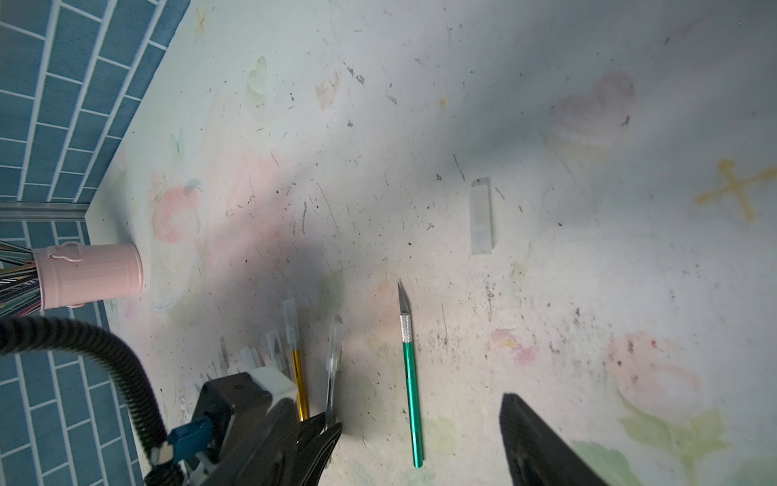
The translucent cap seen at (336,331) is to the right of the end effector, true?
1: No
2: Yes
1

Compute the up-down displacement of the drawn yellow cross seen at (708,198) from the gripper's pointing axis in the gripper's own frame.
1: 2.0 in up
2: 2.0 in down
1

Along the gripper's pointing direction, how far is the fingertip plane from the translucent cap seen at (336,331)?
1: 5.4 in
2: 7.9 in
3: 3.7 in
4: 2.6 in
1

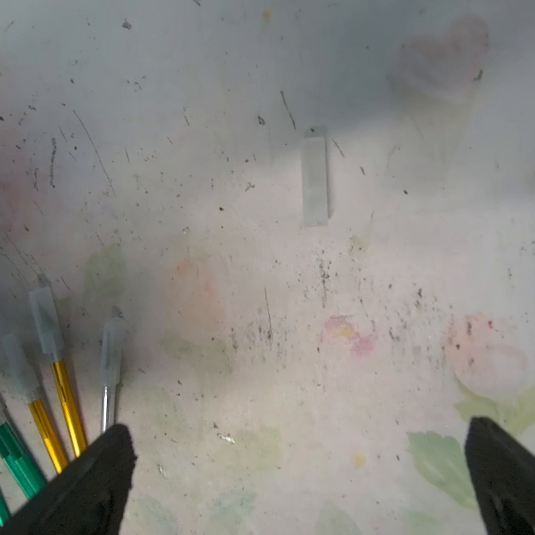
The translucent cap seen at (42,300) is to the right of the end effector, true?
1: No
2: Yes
1

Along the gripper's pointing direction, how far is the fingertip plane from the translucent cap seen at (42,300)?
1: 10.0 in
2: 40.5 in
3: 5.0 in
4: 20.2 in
3

